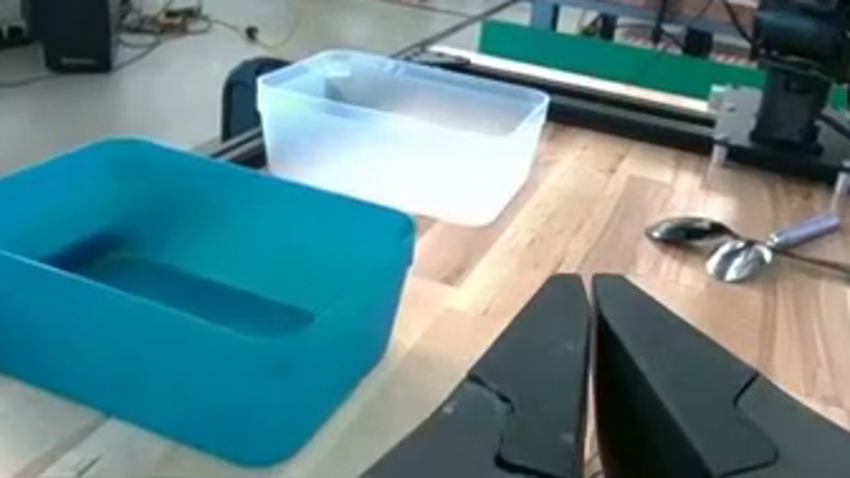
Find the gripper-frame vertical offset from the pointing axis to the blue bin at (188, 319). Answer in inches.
It's 3.9 in down in the gripper's frame.
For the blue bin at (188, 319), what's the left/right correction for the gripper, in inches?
From here, 5.2 in left.
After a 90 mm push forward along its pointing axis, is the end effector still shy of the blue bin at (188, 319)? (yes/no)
yes
